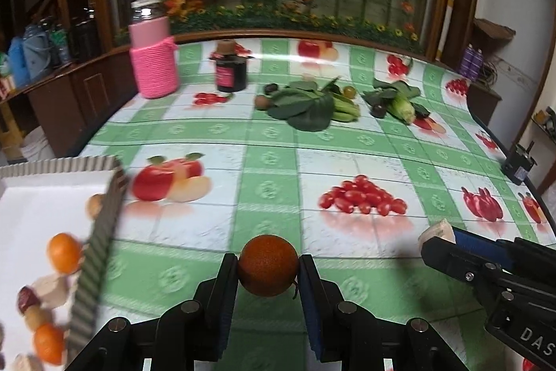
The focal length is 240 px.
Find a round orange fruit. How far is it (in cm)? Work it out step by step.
Position in the image: (268, 266)
Edge pixels: (268, 234), (268, 297)
Size in the image = 297 - 234 = 63 px
True size ~ 3.0 cm
Distance = focal length * true size / size in the image = 240 * 3.0 / 63 = 11.4 cm
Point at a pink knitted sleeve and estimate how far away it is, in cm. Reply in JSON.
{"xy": [153, 60], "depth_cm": 32.2}
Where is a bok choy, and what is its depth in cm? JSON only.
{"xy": [402, 109], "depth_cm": 33.5}
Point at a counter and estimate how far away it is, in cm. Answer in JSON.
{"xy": [349, 167], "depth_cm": 26.0}
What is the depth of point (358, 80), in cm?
45.5
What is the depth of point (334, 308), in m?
0.079
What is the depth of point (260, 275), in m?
0.106
